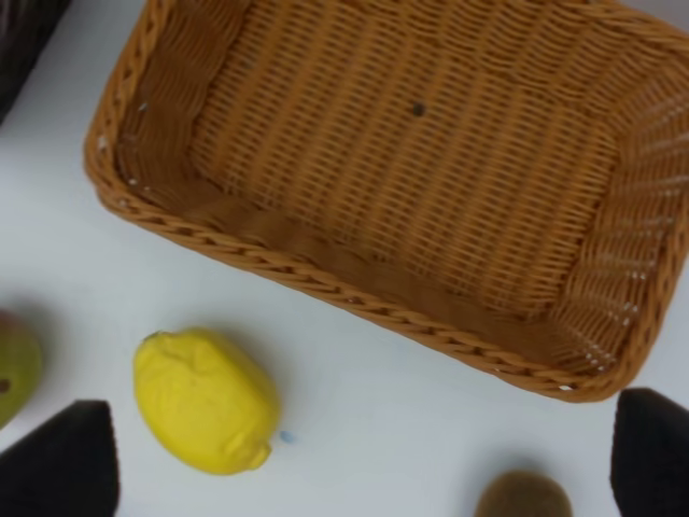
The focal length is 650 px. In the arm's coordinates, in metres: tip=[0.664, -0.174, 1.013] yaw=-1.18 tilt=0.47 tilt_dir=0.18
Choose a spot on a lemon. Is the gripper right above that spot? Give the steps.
Lemon: at (209, 404)
Spot straight below the gripper: (288, 337)
Gap right in the picture ~ -0.043 m
Gap up in the picture ~ -0.031 m
Picture right, in the arm's axes = (cos(yaw), sin(yaw)) = (cos(-1.18), sin(-1.18)) = (0.381, -0.925)
Picture up, in the arm's axes = (-sin(yaw), cos(yaw)) = (0.925, 0.381)
Move = gap right * picture right + gap up * picture up = -0.043 * (0.381, -0.925) + (-0.031) * (0.925, 0.381) = (-0.045, 0.028) m
Target = tip + move = (0.664, -0.174) + (-0.045, 0.028) = (0.619, -0.146) m
Length of the move = sqrt((-0.045)**2 + 0.028**2) = 0.053 m
Lined up (within 0.02 m)? 0.053 >= 0.02, so no
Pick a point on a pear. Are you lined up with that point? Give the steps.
Pear: at (19, 350)
Spot straight below the gripper: (288, 337)
Gap right in the picture ~ -0.142 m
Gap up in the picture ~ -0.003 m
Picture right, in the arm's axes = (cos(yaw), sin(yaw)) = (cos(-1.18), sin(-1.18)) = (0.381, -0.925)
Picture up, in the arm's axes = (-sin(yaw), cos(yaw)) = (0.925, 0.381)
Move = gap right * picture right + gap up * picture up = -0.142 * (0.381, -0.925) + (-0.003) * (0.925, 0.381) = (-0.057, 0.130) m
Target = tip + move = (0.664, -0.174) + (-0.057, 0.130) = (0.607, -0.044) m
Length of the move = sqrt((-0.057)**2 + 0.130**2) = 0.142 m
Lined up (within 0.02 m)? 0.142 >= 0.02, so no
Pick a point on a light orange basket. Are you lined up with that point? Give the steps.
Light orange basket: at (460, 171)
Spot straight below the gripper: (288, 337)
Gap right in the picture ~ 0.103 m
Gap up in the picture ~ 0.101 m
Picture right, in the arm's axes = (cos(yaw), sin(yaw)) = (cos(-1.18), sin(-1.18)) = (0.381, -0.925)
Picture up, in the arm's axes = (-sin(yaw), cos(yaw)) = (0.925, 0.381)
Move = gap right * picture right + gap up * picture up = 0.103 * (0.381, -0.925) + 0.101 * (0.925, 0.381) = (0.133, -0.057) m
Target = tip + move = (0.664, -0.174) + (0.133, -0.057) = (0.797, -0.231) m
Length of the move = sqrt(0.133**2 + (-0.057)**2) = 0.145 m
Lined up (within 0.02 m)? 0.145 >= 0.02, so no
